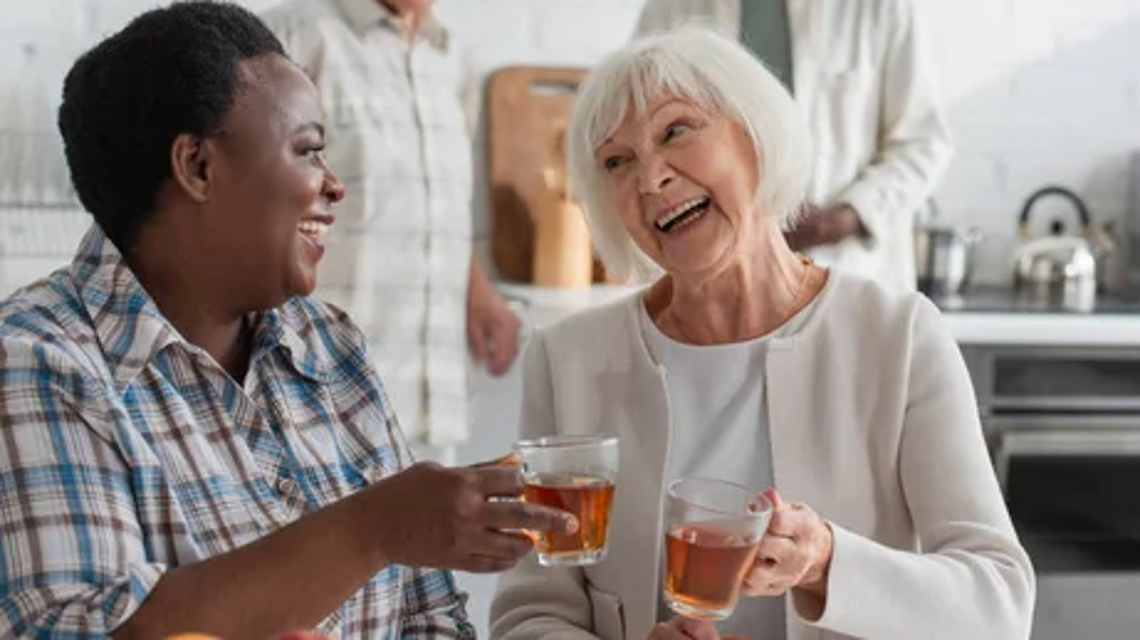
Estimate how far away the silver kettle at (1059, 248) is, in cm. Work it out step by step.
Edge pixels: (1055, 185), (1055, 307)
True size ≈ 26.5 cm
Apparent size = 307 - 185 = 122 px
Focal length ≈ 1930 px
Depth = focal length * true size / apparent size = 1930 * 26.5 / 122 = 419.2 cm
